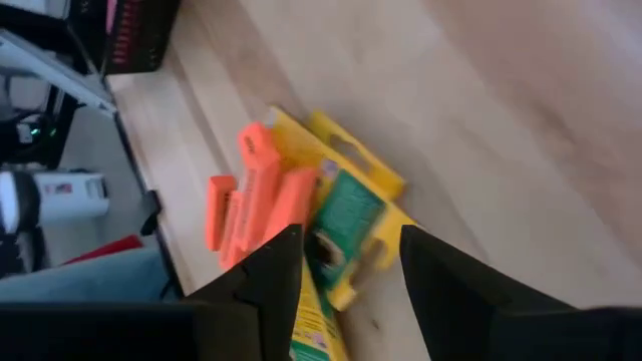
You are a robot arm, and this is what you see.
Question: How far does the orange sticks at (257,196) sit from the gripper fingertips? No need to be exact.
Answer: approximately 81 millimeters

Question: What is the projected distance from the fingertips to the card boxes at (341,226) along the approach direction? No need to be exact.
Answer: approximately 57 millimeters

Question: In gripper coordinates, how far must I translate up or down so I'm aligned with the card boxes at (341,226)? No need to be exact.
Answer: 26 millimeters down

